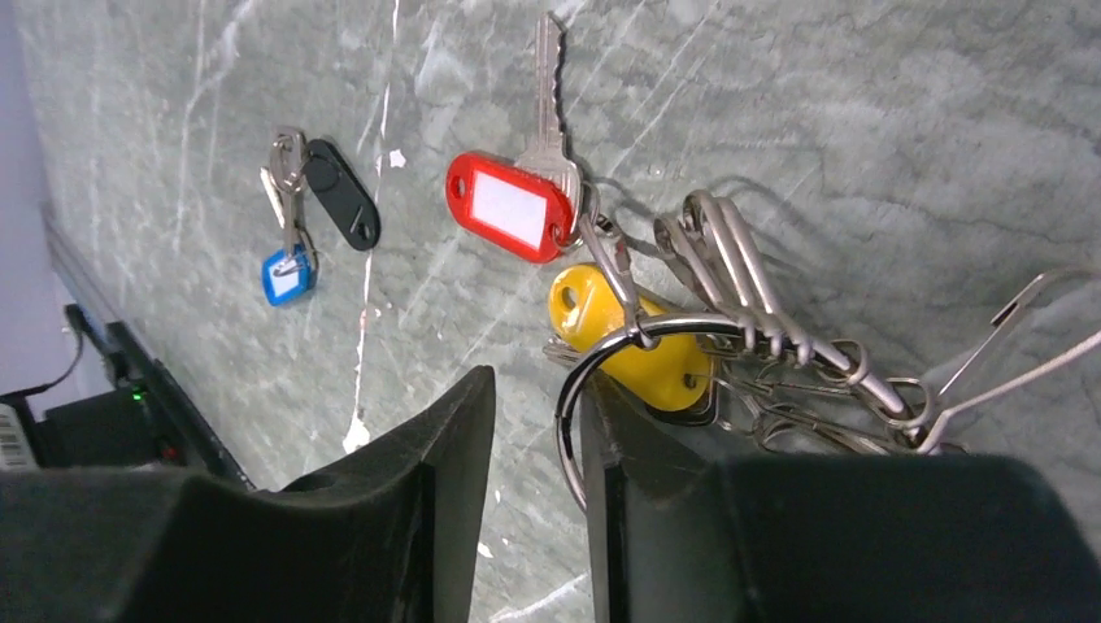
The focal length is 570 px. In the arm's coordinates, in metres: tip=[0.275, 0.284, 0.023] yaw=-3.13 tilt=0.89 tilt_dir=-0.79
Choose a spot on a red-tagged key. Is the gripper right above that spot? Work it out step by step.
Red-tagged key: at (507, 204)
Where the gripper would land: (565, 368)
Error right in the image ≈ -0.017 m
Error up in the image ≈ 0.044 m
Image right, in the arm's axes = (cos(yaw), sin(yaw)) = (cos(-3.13), sin(-3.13)) = (-1.000, -0.012)
Image up, in the arm's axes = (-sin(yaw), cos(yaw)) = (0.012, -1.000)
Move = error right × image right + error up × image up = -0.017 × (-1.000, -0.012) + 0.044 × (0.012, -1.000) = (0.018, -0.044) m
Target = tip + move = (0.275, 0.284) + (0.018, -0.044) = (0.293, 0.240) m
Distance to move = √(0.018² + (-0.044)²) = 0.048 m
Lined up (within 0.02 m)? 0.048 ≥ 0.02, so no
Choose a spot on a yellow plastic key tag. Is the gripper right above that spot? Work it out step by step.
Yellow plastic key tag: at (655, 370)
Where the gripper would land: (565, 368)
Error right in the image ≈ 0.033 m
Error up in the image ≈ 0.010 m
Image right, in the arm's axes = (cos(yaw), sin(yaw)) = (cos(-3.13), sin(-3.13)) = (-1.000, -0.012)
Image up, in the arm's axes = (-sin(yaw), cos(yaw)) = (0.012, -1.000)
Move = error right × image right + error up × image up = 0.033 × (-1.000, -0.012) + 0.010 × (0.012, -1.000) = (-0.033, -0.010) m
Target = tip + move = (0.275, 0.284) + (-0.033, -0.010) = (0.242, 0.274) m
Distance to move = √((-0.033)² + (-0.010)²) = 0.034 m
Lined up (within 0.02 m)? 0.034 ≥ 0.02, so no
